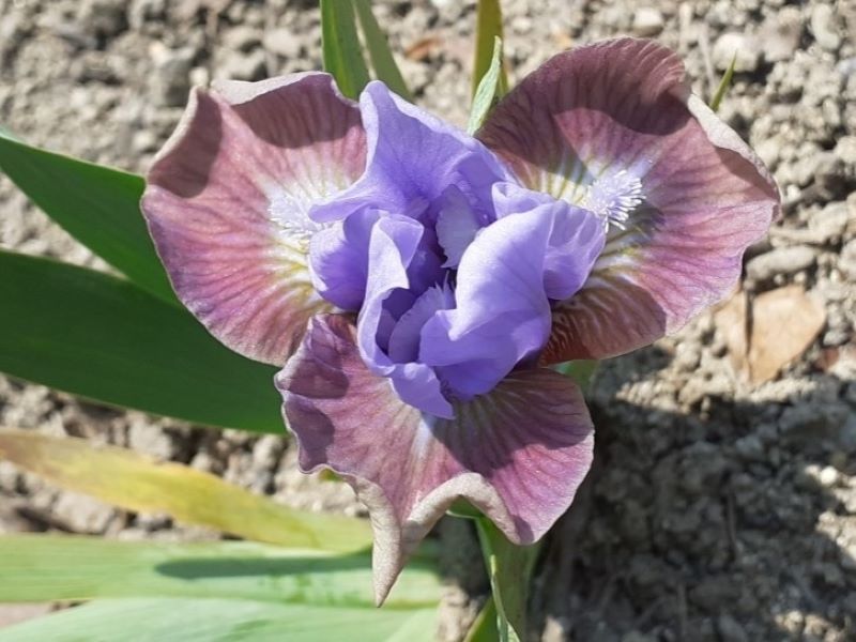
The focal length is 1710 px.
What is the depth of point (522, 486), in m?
0.219
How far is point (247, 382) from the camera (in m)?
0.268
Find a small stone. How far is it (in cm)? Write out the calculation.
Pixel: (780, 262)
Endpoints: (746, 272), (816, 253)
Size in pixels = √((816 - 746)² + (272 - 253)²) = 73 px
Real size ≈ 1.3 cm
Distance = focal length × real size / size in pixels = 1710 × 1.3 / 73 = 30.5 cm
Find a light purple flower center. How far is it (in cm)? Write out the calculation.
Pixel: (451, 256)
Endpoints: (361, 108), (544, 342)
Size in pixels = √((544 - 361)² + (342 - 108)²) = 297 px
Real size ≈ 3.8 cm
Distance = focal length × real size / size in pixels = 1710 × 3.8 / 297 = 21.9 cm
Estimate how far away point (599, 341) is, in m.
0.231
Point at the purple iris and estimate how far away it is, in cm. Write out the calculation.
Pixel: (455, 265)
Endpoints: (189, 308), (776, 210)
Size in pixels = √((776 - 189)² + (308 - 210)²) = 595 px
Real size ≈ 7.9 cm
Distance = focal length × real size / size in pixels = 1710 × 7.9 / 595 = 22.7 cm
